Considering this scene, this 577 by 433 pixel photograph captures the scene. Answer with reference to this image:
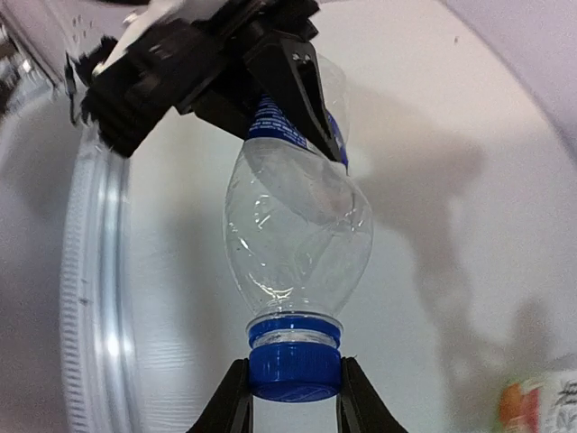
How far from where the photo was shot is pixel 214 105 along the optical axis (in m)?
0.151

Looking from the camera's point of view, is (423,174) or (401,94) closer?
(423,174)

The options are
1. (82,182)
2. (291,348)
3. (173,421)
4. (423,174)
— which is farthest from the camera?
(82,182)

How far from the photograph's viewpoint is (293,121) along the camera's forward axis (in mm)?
146

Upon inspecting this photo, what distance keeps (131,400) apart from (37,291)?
0.827 ft

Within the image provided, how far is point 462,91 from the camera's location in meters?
0.418

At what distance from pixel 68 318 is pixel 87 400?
12.2 centimetres

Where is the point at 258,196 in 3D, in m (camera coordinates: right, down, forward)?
(-0.012, -0.007, 0.113)

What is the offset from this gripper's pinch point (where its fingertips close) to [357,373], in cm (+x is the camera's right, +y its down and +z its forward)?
(1.8, -0.7, -1.3)

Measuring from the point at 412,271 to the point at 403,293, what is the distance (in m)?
0.027

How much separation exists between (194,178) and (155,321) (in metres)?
0.199

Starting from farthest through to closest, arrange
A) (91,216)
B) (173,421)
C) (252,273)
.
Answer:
(91,216) > (173,421) > (252,273)

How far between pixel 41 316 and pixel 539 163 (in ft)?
2.616

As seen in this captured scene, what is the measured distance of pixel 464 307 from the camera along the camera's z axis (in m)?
0.294

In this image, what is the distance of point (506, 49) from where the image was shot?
1.503ft

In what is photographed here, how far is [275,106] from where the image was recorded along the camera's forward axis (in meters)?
0.147

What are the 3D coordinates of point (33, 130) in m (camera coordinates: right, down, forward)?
(-0.635, -0.211, 0.559)

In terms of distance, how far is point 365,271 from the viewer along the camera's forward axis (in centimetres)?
32.8

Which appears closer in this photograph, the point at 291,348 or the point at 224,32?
the point at 291,348

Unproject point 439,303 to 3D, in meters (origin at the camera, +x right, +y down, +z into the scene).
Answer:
(0.164, 0.096, 0.301)

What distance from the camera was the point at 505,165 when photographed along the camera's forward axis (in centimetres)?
35.7

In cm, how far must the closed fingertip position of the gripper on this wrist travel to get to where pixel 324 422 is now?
23.9

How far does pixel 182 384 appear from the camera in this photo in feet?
0.984

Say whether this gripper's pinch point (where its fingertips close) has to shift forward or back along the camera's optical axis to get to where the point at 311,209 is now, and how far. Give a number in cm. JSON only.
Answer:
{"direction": "forward", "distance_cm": 1.9}

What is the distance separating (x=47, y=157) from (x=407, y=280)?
0.692m

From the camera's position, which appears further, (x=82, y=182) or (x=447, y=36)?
(x=447, y=36)

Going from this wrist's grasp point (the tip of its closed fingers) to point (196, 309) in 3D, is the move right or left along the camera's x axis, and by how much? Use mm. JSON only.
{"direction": "left", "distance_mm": 109}
